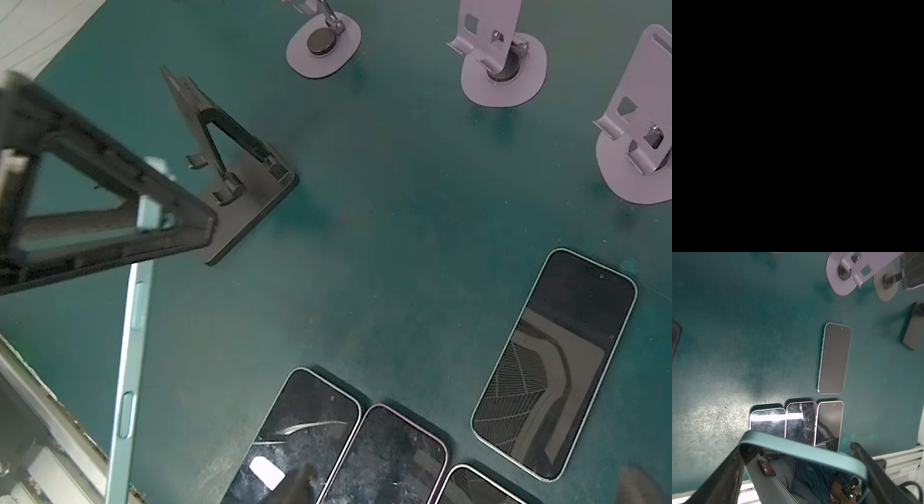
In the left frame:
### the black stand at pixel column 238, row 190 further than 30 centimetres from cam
Yep

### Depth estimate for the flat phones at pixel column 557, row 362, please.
32.1 centimetres

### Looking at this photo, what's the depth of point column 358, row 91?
49.7 centimetres

